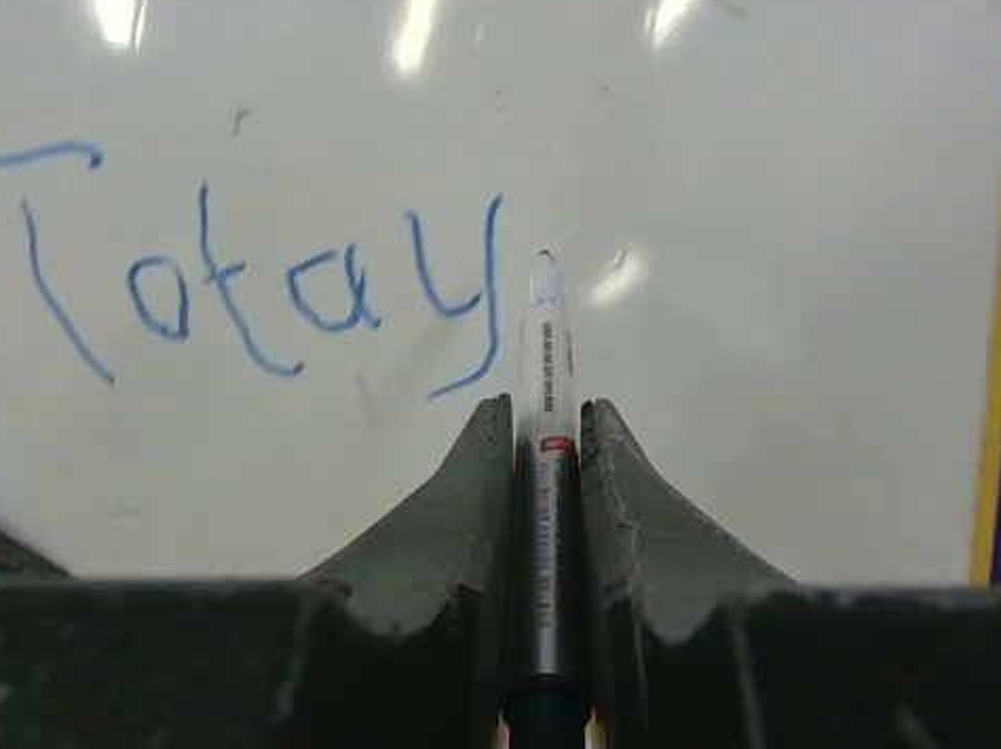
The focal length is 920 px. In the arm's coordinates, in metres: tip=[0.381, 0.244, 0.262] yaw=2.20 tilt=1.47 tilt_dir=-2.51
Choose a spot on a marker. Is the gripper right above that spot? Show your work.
Marker: pixel (548, 416)
Spot straight below the gripper: (549, 416)
Gap right in the image ≈ 0.001 m
Gap up in the image ≈ -0.004 m
Image right, in the arm's axes = (cos(yaw), sin(yaw)) = (cos(2.20), sin(2.20)) = (-0.589, 0.808)
Image up, in the arm's axes = (-sin(yaw), cos(yaw)) = (-0.808, -0.589)
Move = gap right * image right + gap up * image up = 0.001 * (-0.589, 0.808) + (-0.004) * (-0.808, -0.589) = (0.003, 0.003) m
Goal = tip + move = (0.381, 0.244) + (0.003, 0.003) = (0.384, 0.247) m
Length of the move = sqrt(0.003^2 + 0.003^2) = 0.004 m
Lined up (within 0.02 m)? 0.004 < 0.02, so yes
